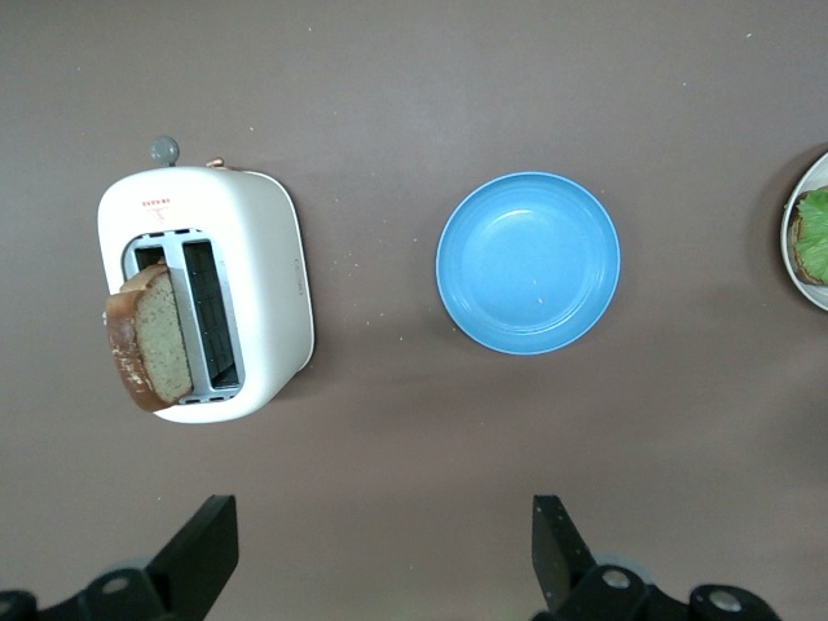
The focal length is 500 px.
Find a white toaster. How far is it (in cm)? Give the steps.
Pixel: (223, 227)
Endpoints: (188, 167), (230, 418)
Apparent size = sqrt((230 - 188)^2 + (418 - 167)^2) = 254 px
Physical size: about 21.4 cm
Depth = focal length * physical size / apparent size = 500 * 21.4 / 254 = 42.1 cm
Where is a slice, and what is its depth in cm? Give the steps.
Pixel: (142, 313)
Endpoints: (133, 278), (160, 408)
Apparent size = sqrt((160 - 133)^2 + (408 - 278)^2) = 133 px
Physical size: about 10.3 cm
Depth = focal length * physical size / apparent size = 500 * 10.3 / 133 = 38.7 cm
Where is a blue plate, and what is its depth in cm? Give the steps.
Pixel: (527, 251)
Endpoints: (436, 263), (619, 263)
Apparent size = 619 - 436 = 183 px
Physical size: about 19.7 cm
Depth = focal length * physical size / apparent size = 500 * 19.7 / 183 = 53.8 cm
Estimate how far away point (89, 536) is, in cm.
65.9
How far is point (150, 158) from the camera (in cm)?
55.5
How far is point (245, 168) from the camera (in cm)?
55.4
